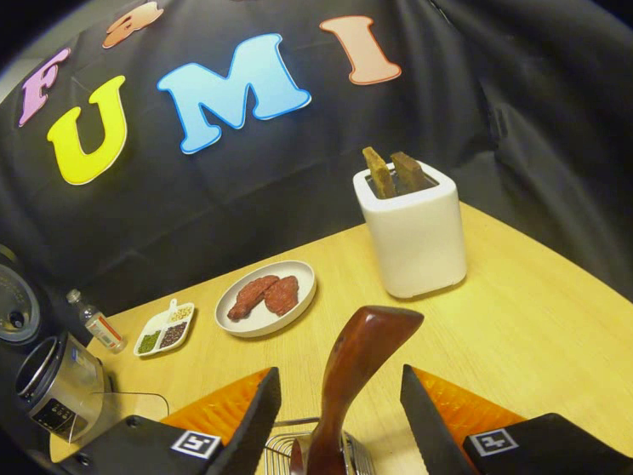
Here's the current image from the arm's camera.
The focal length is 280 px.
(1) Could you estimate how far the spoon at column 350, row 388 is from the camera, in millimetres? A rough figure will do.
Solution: 113 millimetres
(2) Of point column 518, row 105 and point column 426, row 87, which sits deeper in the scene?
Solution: Point column 426, row 87
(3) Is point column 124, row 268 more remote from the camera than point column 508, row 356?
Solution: Yep
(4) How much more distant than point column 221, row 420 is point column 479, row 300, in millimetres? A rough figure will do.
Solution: 210 millimetres
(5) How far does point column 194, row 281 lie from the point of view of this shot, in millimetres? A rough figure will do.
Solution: 753 millimetres
